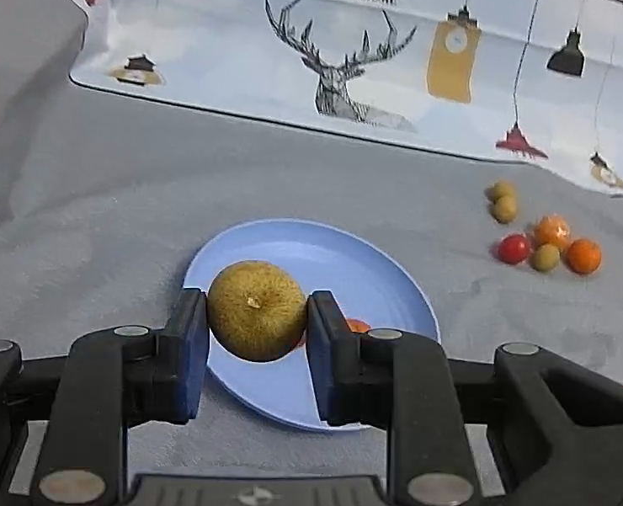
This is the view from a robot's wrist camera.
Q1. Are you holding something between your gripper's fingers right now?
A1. Yes, a round fruit.

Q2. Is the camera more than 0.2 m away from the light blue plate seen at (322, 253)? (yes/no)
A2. yes

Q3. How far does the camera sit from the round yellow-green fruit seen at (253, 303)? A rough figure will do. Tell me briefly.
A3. Somewhere near 0.14 m.

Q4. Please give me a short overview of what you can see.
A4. My black gripper is holding a round, brownish-yellow fruit above a light blue plate, which has something orange-red on it. Off to the right is a small group of red, orange and yellowish-green fruits on a grey cloth. Along the top is a white sheet printed with a deer, hanging lamps and other designs.

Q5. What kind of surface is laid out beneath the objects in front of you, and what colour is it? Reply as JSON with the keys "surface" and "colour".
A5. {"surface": "cloth", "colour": "grey"}

